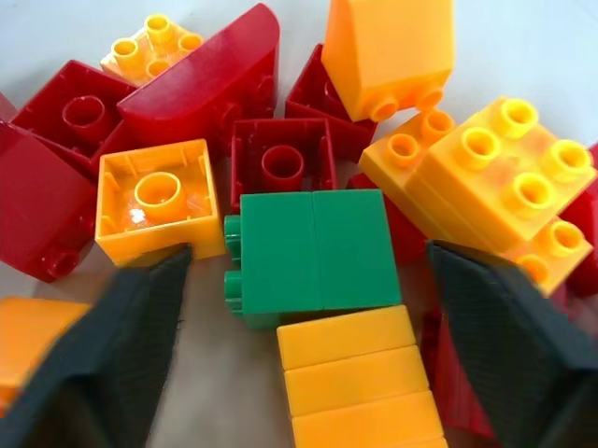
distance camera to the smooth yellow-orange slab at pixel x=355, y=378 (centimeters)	8.2
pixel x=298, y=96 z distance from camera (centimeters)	12.9
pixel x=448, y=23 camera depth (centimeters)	9.7
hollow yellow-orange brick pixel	x=157, y=200
